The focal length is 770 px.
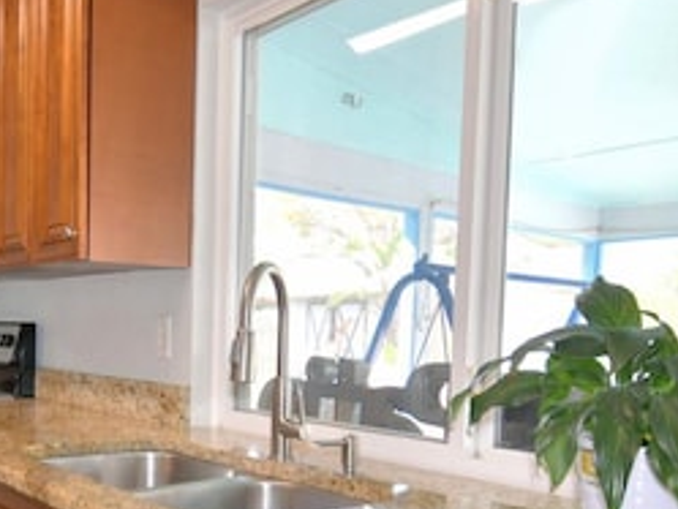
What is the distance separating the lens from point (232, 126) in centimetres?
216

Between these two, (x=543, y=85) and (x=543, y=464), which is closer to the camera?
(x=543, y=464)

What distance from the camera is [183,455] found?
1.72 meters

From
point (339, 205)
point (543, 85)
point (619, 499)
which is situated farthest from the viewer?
point (339, 205)

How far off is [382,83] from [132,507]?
1180mm

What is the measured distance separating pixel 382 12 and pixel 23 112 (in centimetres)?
100

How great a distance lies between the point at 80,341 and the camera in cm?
251

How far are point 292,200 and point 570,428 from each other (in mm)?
1125

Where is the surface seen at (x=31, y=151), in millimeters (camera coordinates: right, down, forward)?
(-853, -290, 2059)

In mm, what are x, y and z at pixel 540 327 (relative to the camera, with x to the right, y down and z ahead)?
(358, 149, 1565)

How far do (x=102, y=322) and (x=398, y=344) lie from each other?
3.63ft

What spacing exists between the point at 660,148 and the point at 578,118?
0.16 m

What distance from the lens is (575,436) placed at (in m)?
1.11

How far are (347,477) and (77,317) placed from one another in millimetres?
1445

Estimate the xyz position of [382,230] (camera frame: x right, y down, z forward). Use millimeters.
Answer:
(82, -46, 1859)

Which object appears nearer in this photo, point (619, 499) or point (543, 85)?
point (619, 499)

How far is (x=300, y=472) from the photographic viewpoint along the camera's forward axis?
5.00 feet

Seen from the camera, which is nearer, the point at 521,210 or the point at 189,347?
the point at 521,210

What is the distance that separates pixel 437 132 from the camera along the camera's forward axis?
68.5 inches

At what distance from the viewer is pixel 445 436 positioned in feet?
5.25

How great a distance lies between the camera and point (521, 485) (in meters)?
1.46

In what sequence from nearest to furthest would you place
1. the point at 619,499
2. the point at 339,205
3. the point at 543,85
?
the point at 619,499, the point at 543,85, the point at 339,205

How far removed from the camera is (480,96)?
5.35ft
